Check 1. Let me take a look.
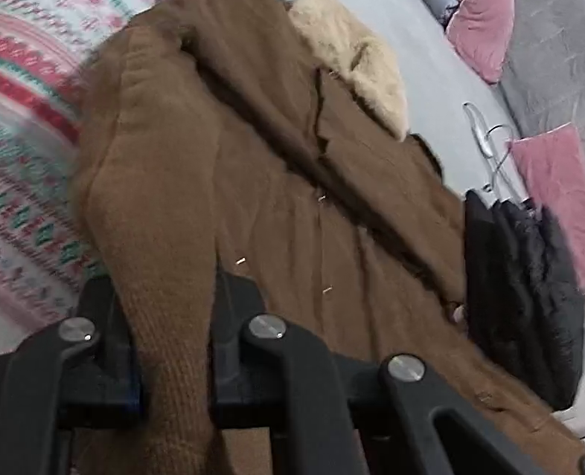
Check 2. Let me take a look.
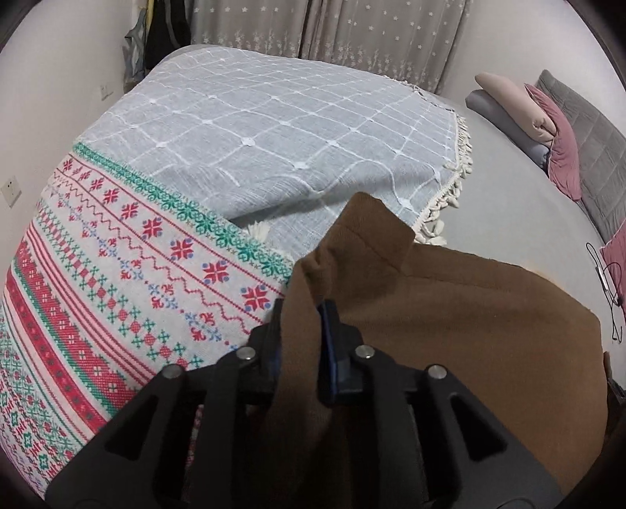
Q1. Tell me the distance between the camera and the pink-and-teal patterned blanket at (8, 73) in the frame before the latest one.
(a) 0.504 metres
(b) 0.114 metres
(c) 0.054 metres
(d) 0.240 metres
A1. (d) 0.240 metres

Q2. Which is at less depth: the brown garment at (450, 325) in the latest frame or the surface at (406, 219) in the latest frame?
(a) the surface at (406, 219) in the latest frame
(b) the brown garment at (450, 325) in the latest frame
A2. (b) the brown garment at (450, 325) in the latest frame

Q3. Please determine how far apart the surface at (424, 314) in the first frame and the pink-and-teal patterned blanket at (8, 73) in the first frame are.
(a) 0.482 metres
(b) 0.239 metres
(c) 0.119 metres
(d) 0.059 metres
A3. (a) 0.482 metres

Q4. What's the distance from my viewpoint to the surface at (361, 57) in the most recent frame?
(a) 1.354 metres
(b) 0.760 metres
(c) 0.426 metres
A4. (a) 1.354 metres

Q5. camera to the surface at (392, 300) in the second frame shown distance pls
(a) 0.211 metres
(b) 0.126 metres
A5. (b) 0.126 metres

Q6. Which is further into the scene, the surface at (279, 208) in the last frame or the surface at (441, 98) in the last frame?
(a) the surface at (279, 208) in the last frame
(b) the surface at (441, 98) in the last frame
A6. (b) the surface at (441, 98) in the last frame

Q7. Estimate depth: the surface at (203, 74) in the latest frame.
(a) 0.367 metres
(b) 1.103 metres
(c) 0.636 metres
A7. (a) 0.367 metres

